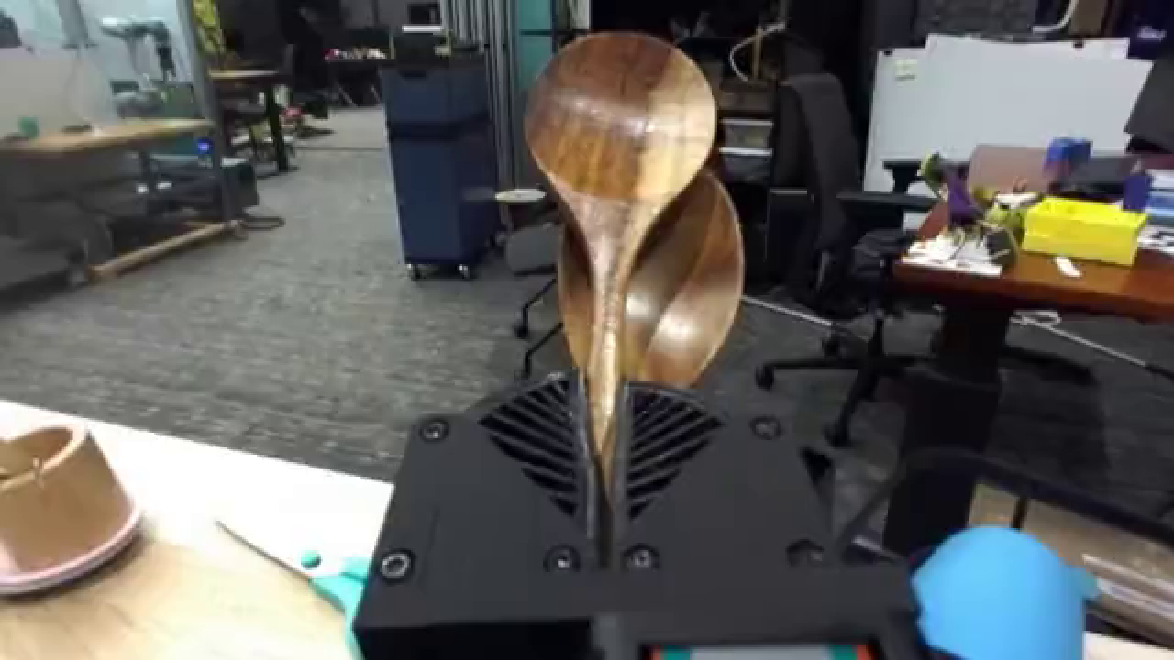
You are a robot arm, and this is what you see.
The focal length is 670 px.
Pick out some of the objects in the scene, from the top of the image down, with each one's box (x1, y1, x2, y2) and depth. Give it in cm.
whiteboard: [864, 35, 1150, 191], 303.0 cm
whiteboard: [0, 48, 117, 134], 339.9 cm
dark blue cabinet: [382, 57, 499, 277], 321.0 cm
brown wooden desk: [209, 70, 290, 172], 531.2 cm
black office chair: [756, 73, 936, 446], 199.0 cm
brown wooden desk: [0, 119, 240, 279], 331.3 cm
blue plastic object: [1046, 138, 1091, 172], 219.5 cm
brown wooden desk: [884, 147, 1174, 554], 133.6 cm
blue plastic object: [1123, 172, 1152, 213], 129.9 cm
yellow box: [1022, 196, 1145, 266], 125.2 cm
black office chair: [504, 222, 563, 380], 248.0 cm
wooden cup: [0, 427, 141, 594], 35.2 cm
pink coaster: [0, 506, 141, 596], 34.2 cm
teal scissors: [216, 519, 371, 660], 34.7 cm
blue plastic object: [914, 526, 1095, 660], 24.4 cm
blue plastic object: [310, 557, 371, 660], 34.1 cm

